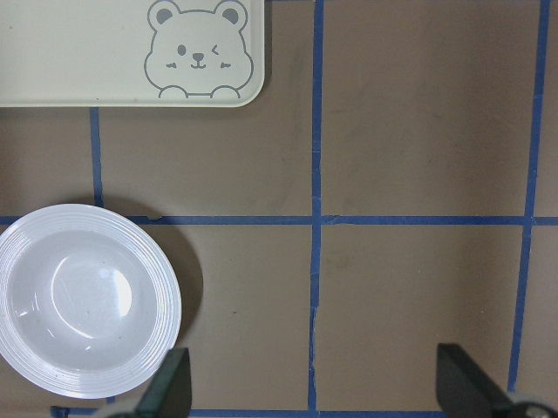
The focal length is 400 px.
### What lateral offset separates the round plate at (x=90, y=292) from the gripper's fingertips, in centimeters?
left by 23.3

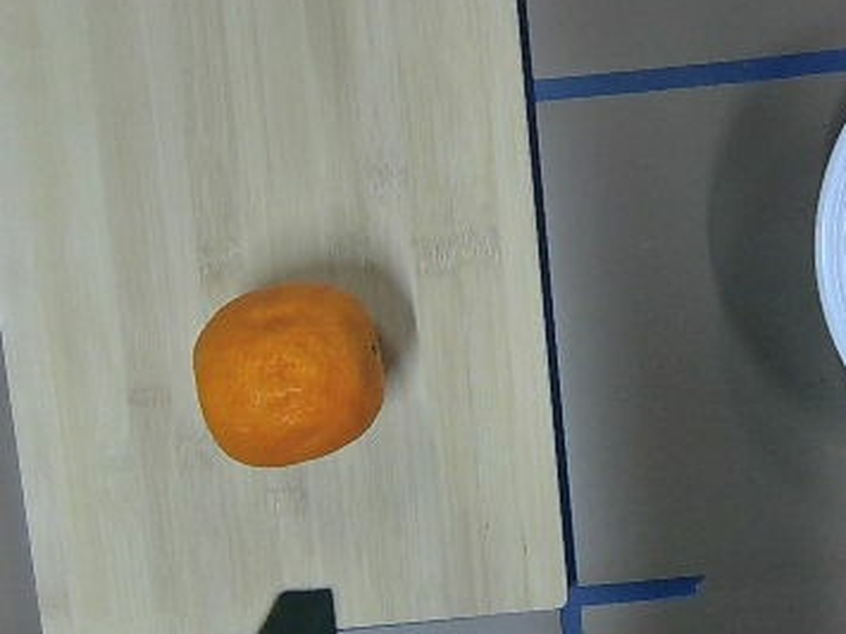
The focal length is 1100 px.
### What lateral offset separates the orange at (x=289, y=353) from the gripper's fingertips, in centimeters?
left by 12.7

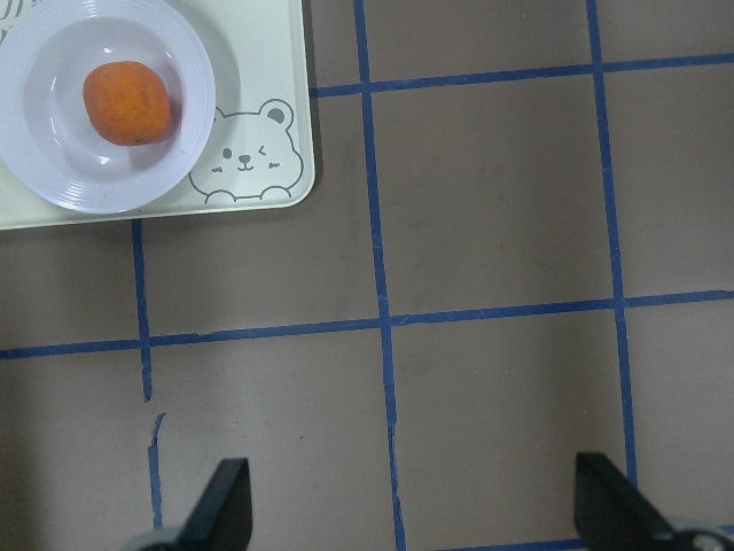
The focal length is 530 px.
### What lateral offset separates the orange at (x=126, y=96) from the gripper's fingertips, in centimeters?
left by 22.8

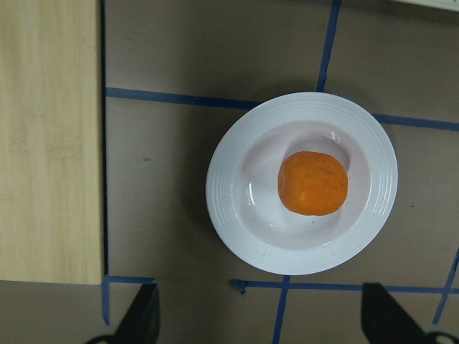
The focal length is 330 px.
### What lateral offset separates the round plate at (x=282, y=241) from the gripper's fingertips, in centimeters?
right by 5.3

